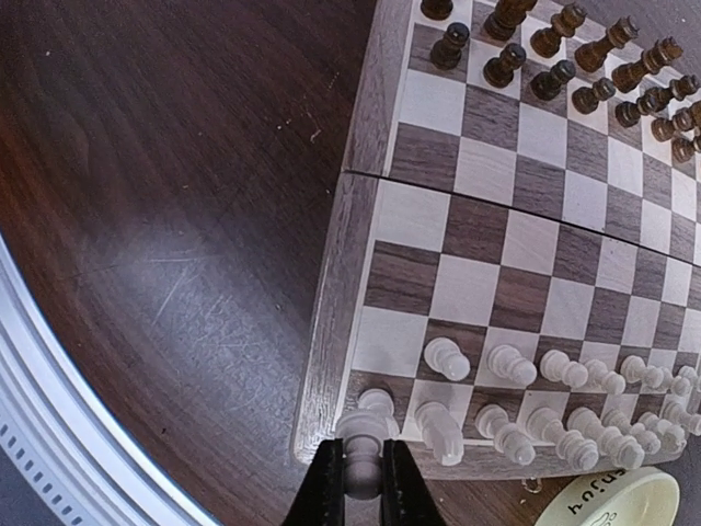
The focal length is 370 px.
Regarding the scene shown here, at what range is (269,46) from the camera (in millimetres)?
186

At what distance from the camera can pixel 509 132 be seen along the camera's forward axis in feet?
0.551

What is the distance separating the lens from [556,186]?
16.9 centimetres

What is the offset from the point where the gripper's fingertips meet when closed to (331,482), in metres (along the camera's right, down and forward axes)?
(-0.007, -0.006, -0.021)

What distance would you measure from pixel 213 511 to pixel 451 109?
0.880 ft

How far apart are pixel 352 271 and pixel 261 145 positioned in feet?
0.277

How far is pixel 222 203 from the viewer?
0.606 ft

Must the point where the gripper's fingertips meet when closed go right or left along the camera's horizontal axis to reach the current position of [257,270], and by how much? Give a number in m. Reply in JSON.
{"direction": "left", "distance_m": 0.052}

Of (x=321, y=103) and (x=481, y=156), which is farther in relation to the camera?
(x=321, y=103)

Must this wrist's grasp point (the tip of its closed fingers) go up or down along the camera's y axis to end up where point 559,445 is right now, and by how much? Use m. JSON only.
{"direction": "down", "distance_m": 0.032}

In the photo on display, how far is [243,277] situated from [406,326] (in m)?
0.086

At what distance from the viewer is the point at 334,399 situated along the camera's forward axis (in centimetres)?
16.4

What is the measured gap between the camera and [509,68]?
151mm

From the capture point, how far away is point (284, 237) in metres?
0.187

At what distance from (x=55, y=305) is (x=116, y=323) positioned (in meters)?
0.051

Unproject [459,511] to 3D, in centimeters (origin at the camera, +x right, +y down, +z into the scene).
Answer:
(6.6, 16.1, 19.4)

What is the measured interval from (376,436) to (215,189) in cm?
14.9

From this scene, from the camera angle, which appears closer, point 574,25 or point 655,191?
point 574,25

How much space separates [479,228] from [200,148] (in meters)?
0.150

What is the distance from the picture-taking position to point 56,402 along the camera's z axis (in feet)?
0.580

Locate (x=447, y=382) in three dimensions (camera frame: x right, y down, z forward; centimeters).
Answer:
(4.4, 5.9, 16.7)

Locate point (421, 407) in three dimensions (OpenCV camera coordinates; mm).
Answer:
(31, 70, 165)

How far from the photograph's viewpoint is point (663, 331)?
17.5 centimetres

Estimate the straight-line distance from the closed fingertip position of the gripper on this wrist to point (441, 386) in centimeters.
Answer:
8.5
